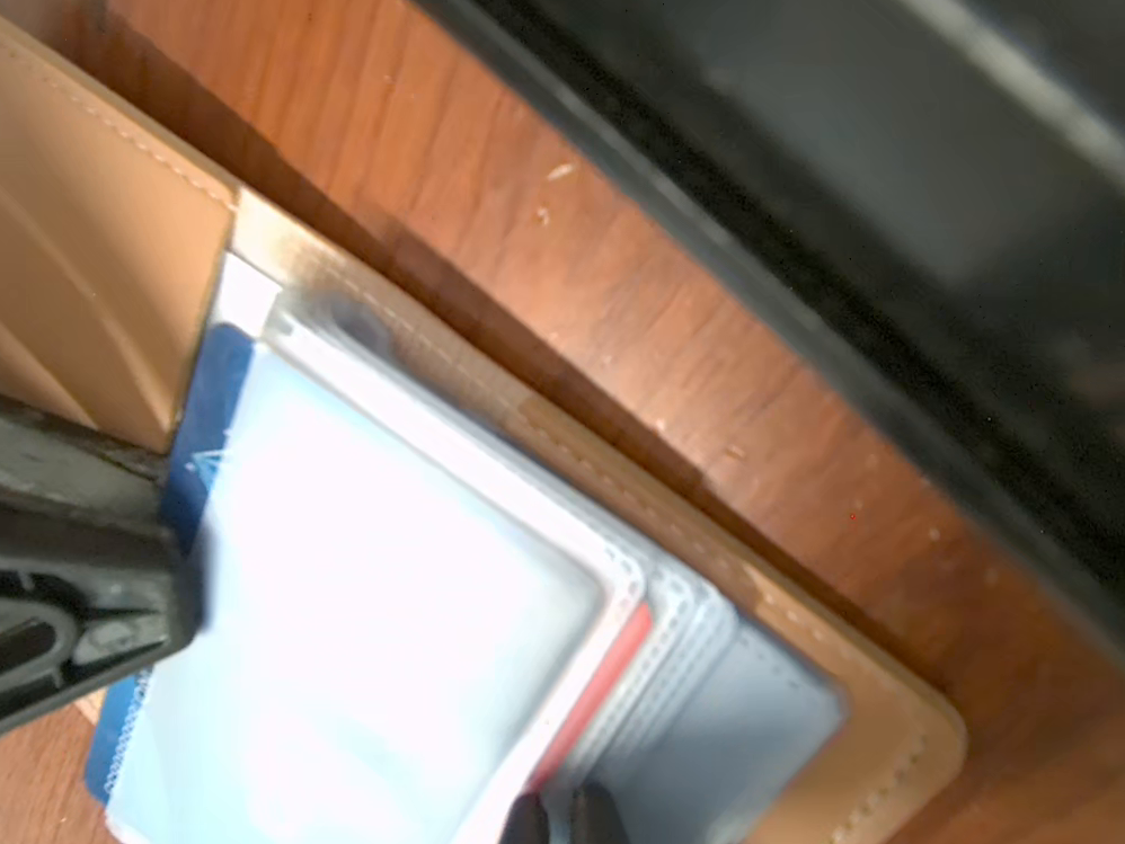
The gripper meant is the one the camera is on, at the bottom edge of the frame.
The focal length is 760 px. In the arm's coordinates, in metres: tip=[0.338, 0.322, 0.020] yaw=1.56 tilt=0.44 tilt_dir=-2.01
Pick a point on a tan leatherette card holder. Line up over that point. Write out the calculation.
Tan leatherette card holder: at (72, 223)
Going straight down, the gripper lands at: (584, 778)
Gap right in the image: about -0.081 m
Gap up in the image: about 0.067 m
Image right, in the arm's axes = (cos(yaw), sin(yaw)) = (cos(1.56), sin(1.56)) = (0.011, 1.000)
Image up, in the arm's axes = (-sin(yaw), cos(yaw)) = (-1.000, 0.011)
Move = gap right * image right + gap up * image up = -0.081 * (0.011, 1.000) + 0.067 * (-1.000, 0.011) = (-0.068, -0.080) m
New position = tip + move = (0.338, 0.322) + (-0.068, -0.080) = (0.270, 0.242) m
Length of the move = sqrt((-0.068)^2 + (-0.080)^2) = 0.105 m
Lined up already (within 0.02 m)? 0.105 >= 0.02, so no
